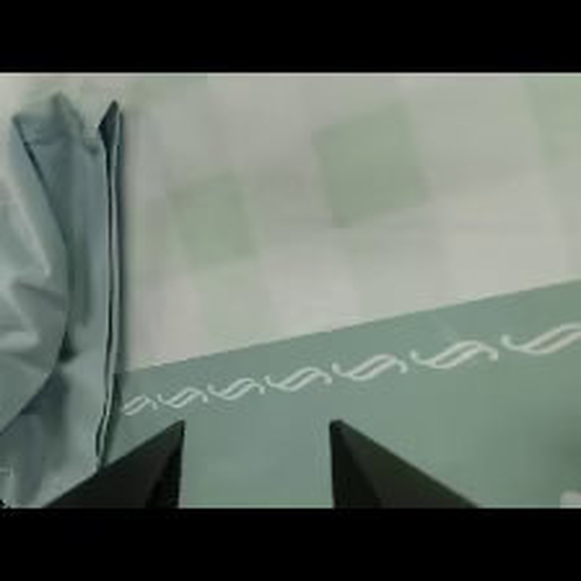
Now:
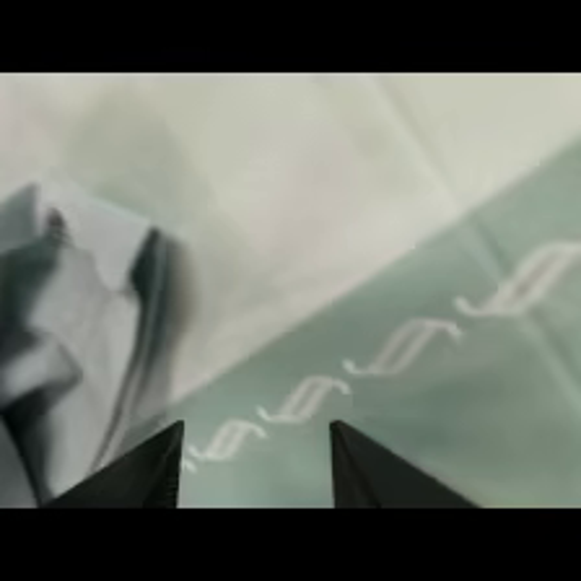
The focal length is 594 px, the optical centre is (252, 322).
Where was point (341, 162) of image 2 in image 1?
out of view
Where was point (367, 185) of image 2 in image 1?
out of view
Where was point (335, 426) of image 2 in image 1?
on the gripper
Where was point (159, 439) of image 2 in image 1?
on the gripper
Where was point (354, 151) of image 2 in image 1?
out of view
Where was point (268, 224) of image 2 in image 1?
out of view
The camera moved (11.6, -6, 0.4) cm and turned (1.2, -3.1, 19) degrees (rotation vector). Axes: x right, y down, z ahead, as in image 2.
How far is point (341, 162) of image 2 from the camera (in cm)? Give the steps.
Same point in image 1: out of view, so can't triangulate
Estimated depth ≈ 15.5 cm
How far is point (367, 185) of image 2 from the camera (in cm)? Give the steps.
Same point in image 1: out of view, so can't triangulate
Estimated depth ≈ 15.4 cm
